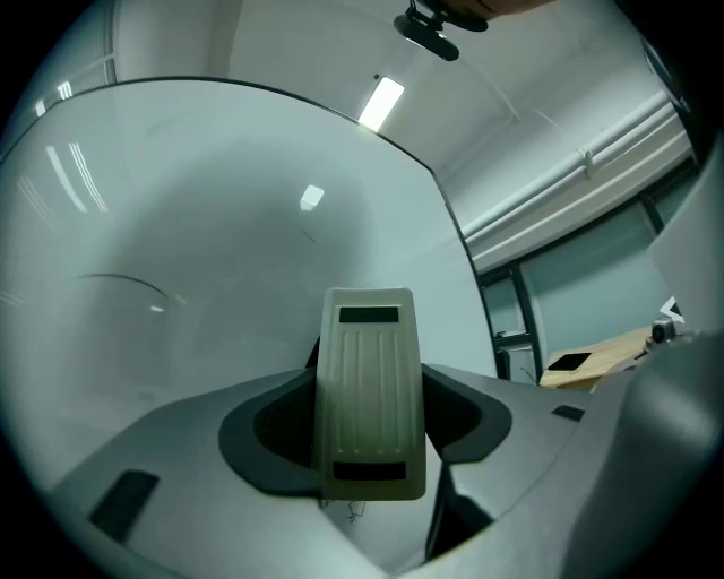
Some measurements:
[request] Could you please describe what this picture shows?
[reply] A fisheye view shows a gripper holding a pale, ribbed rectangular object in front of a glossy whiteboard, in a room with ceiling lights and windows.
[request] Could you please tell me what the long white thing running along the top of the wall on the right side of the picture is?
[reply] It looks like a long white pipe running along the wall near the ceiling.
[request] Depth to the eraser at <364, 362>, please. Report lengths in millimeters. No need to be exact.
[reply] 82
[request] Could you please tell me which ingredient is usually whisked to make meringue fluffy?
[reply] Egg whites
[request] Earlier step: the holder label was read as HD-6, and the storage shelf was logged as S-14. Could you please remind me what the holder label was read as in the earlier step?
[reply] The holder label was read as HD-6.
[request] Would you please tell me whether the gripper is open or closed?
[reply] Closed around an object
